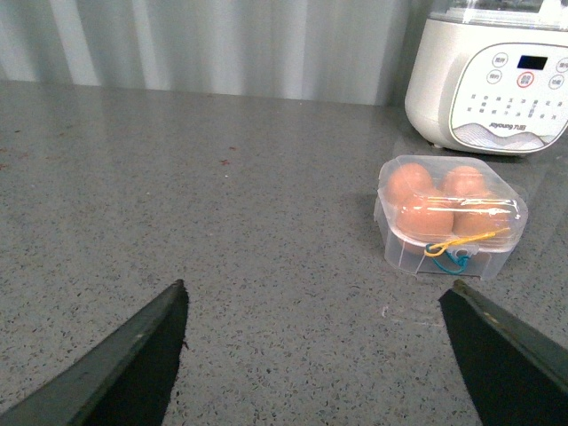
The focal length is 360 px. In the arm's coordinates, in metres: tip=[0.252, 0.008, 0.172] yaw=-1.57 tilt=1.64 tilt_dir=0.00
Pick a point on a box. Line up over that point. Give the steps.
Box: at (452, 216)
Spot straight below the gripper: below the picture
Offset right in the picture ≈ 0.119 m
Offset up in the picture ≈ 0.154 m
Picture right, in the arm's axes = (cos(yaw), sin(yaw)) = (cos(-1.57), sin(-1.57)) = (0.001, -1.000)
Picture up, in the arm's axes = (-sin(yaw), cos(yaw)) = (1.000, 0.001)
Move = offset right * picture right + offset up * picture up = 0.119 * (0.001, -1.000) + 0.154 * (1.000, 0.001) = (0.154, -0.119) m
Target = tip + move = (0.252, 0.008) + (0.154, -0.119) = (0.406, -0.111) m
Distance to move = sqrt(0.154^2 + (-0.119)^2) = 0.195 m
Lined up before moving (within 0.02 m)? 0.195 >= 0.02, so no
